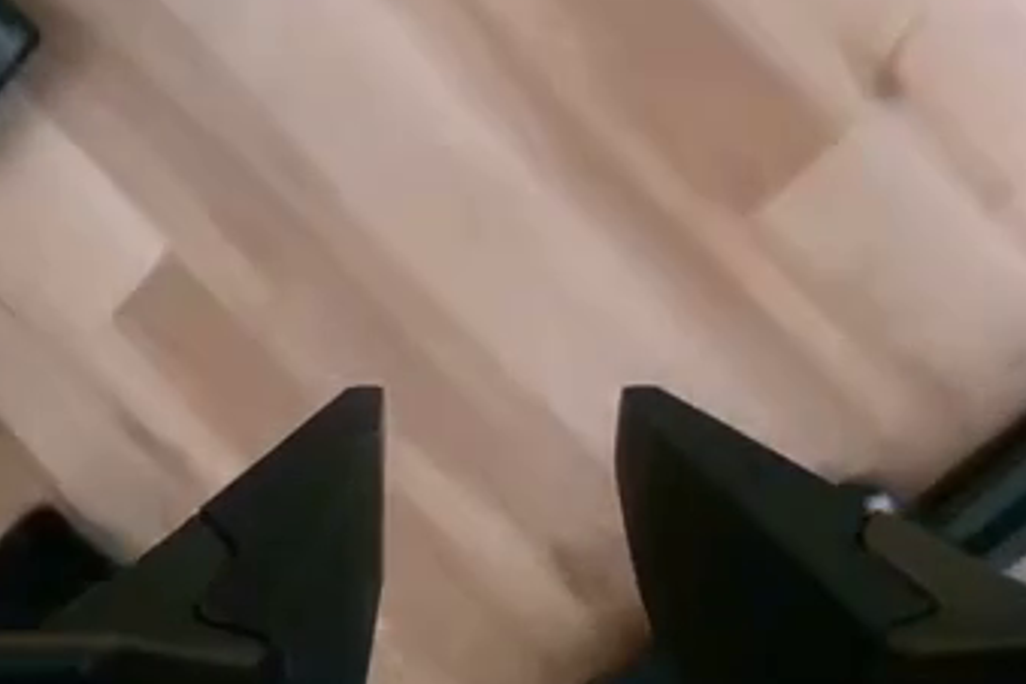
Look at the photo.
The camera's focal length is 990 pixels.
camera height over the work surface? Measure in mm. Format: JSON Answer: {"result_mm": 285}
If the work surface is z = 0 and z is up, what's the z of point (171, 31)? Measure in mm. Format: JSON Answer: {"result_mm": 0}
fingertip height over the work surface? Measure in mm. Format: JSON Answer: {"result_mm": 180}
